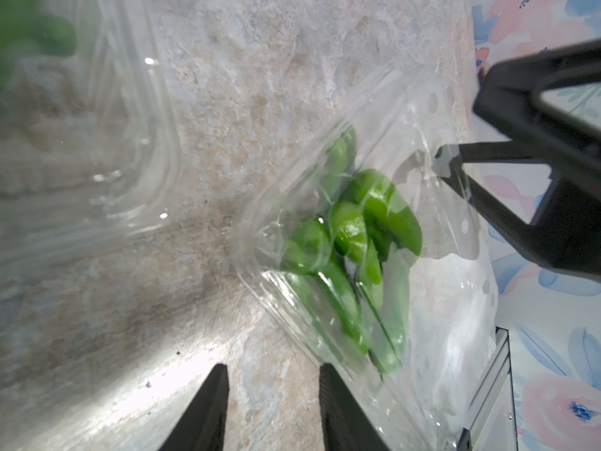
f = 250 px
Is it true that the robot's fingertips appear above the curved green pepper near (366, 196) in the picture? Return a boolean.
False.
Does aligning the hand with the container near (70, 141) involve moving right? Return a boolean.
False
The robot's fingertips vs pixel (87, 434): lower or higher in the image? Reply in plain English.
In the image, the robot's fingertips appear higher than pixel (87, 434).
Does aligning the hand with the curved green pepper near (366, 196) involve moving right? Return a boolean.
True
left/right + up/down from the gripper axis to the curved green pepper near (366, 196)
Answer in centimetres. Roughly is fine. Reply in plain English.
To center the curved green pepper near (366, 196) on the tool axis, the gripper moves 5 cm right and 4 cm up.
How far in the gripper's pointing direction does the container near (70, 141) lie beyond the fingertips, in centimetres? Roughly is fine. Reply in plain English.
Measured along the approach axis, the fingertips are short of the container near (70, 141) by 4 cm.
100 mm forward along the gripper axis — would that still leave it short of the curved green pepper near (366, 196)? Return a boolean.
False
